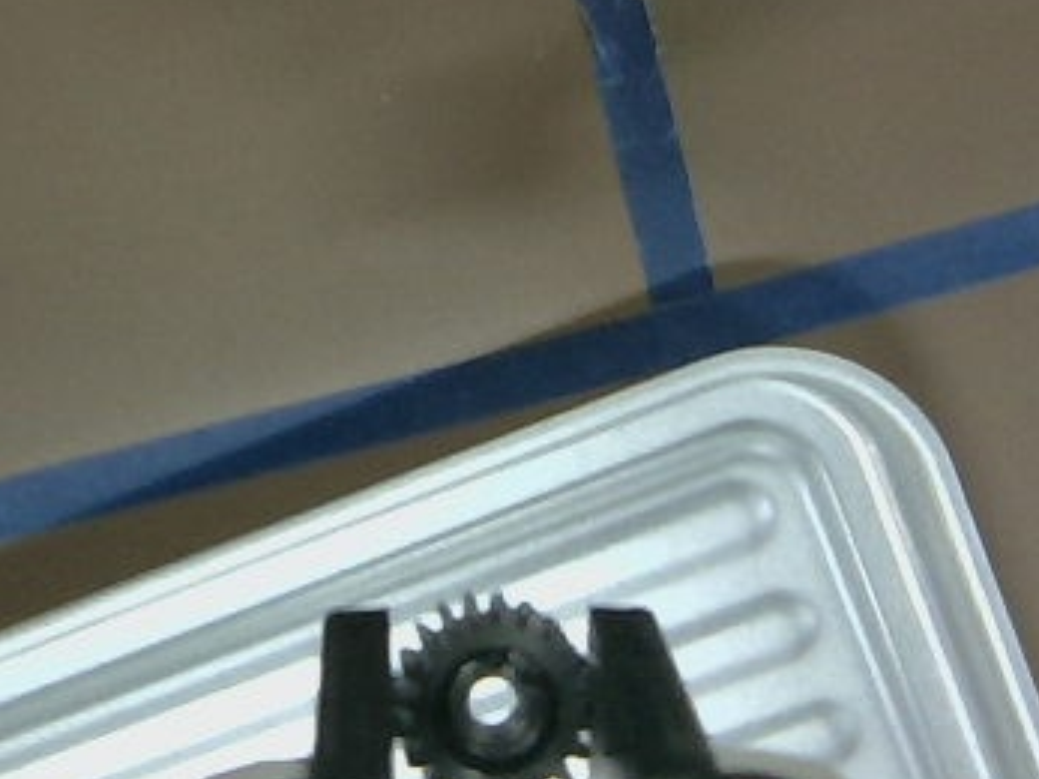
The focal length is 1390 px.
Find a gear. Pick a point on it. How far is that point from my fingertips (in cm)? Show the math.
Where the fingertips would meet: at (488, 699), depth ~ 16.0 cm
Gear: at (489, 690), depth ~ 14.5 cm
Forward = object depth - fingertip depth = 14.5 - 16.0 = -1.5 cm
Right of the fingertips ~ -0.1 cm
Down from the fingertips ~ -0.6 cm
Straight-line distance = sqrt(forward**2 + right**2 + down**2) = sqrt((-1.5)**2 + (-0.1)**2 + (-0.6)**2) = 1.6 cm
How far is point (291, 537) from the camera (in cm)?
22.0
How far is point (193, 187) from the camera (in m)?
0.21
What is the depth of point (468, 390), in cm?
21.8
